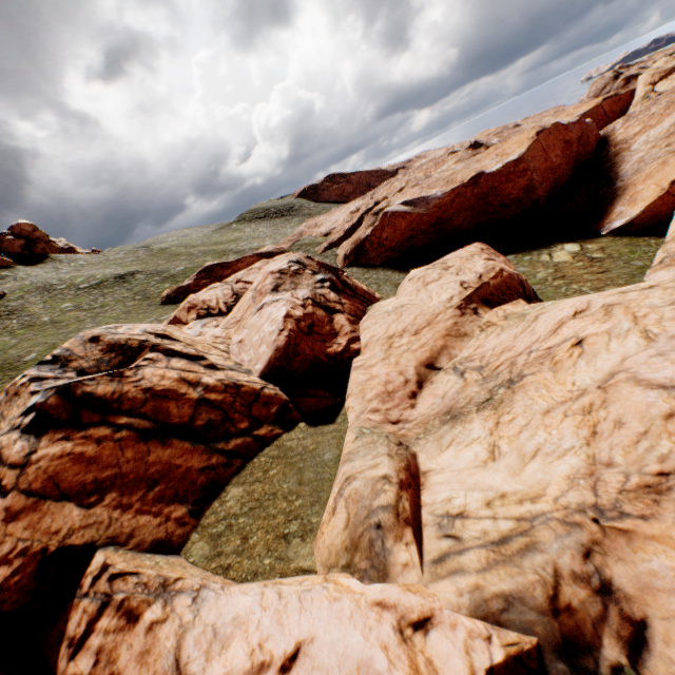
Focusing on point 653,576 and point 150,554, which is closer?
point 653,576

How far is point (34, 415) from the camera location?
14211mm

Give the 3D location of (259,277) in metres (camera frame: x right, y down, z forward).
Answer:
(-6.49, -4.99, 28.27)

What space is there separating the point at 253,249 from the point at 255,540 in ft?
155

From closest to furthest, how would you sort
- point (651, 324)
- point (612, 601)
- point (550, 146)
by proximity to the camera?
1. point (612, 601)
2. point (651, 324)
3. point (550, 146)

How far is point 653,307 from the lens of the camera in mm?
11703

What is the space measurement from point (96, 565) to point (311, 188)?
8044 cm

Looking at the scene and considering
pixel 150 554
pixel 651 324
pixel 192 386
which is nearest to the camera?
pixel 651 324

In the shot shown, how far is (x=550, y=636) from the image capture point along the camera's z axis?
7488mm

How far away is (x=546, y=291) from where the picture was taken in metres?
25.6

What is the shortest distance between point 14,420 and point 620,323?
24.5 metres

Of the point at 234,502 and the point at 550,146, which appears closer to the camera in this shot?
the point at 234,502

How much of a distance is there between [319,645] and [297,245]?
47.2m

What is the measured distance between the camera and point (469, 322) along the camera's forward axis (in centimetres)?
2084

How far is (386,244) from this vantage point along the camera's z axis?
3819cm

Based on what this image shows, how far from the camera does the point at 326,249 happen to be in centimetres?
4597

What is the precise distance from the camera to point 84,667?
10047 millimetres

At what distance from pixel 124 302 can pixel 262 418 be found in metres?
34.5

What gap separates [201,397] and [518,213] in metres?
42.4

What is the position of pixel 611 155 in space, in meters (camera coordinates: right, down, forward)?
(36.29, -24.12, 44.75)

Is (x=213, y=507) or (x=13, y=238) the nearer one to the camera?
(x=213, y=507)

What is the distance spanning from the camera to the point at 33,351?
3141 cm

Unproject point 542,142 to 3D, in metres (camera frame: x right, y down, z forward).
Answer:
(23.13, -21.95, 38.06)
